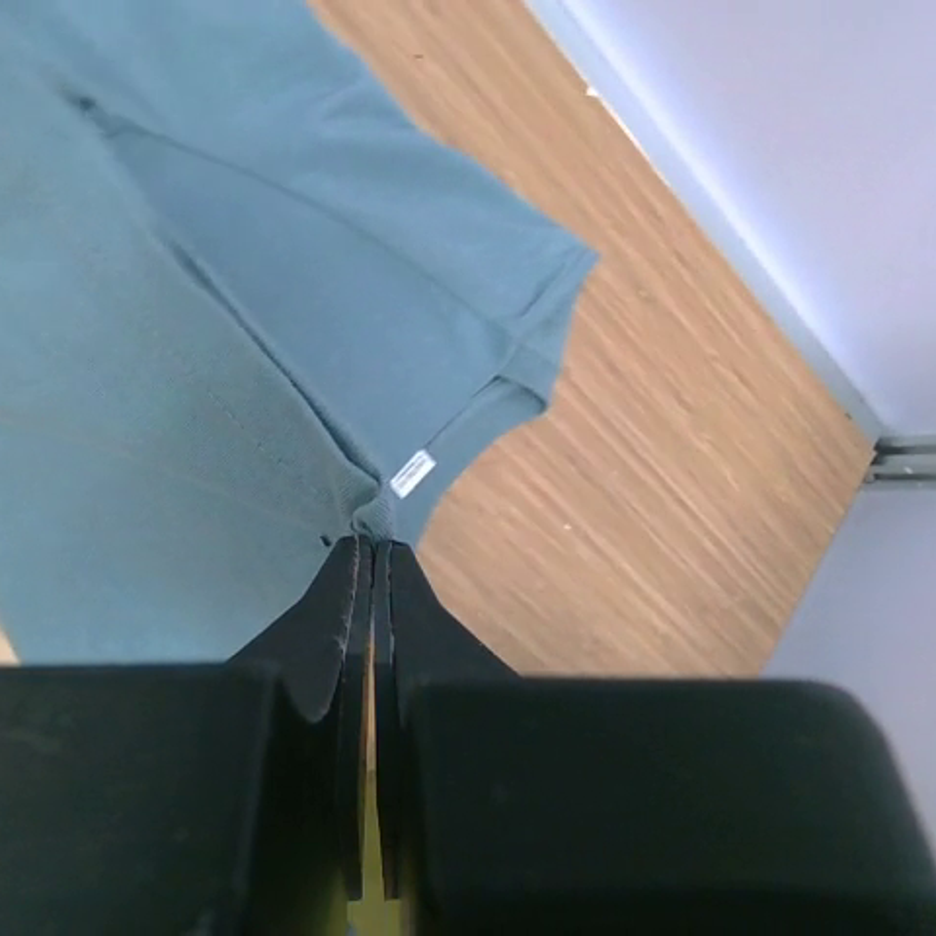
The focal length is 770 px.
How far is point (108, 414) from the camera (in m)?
0.318
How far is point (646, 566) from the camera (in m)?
0.458
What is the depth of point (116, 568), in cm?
31.9
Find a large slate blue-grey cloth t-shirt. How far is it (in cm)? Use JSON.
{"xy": [139, 307], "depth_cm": 32.2}
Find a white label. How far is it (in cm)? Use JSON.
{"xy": [416, 468], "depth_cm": 39.1}
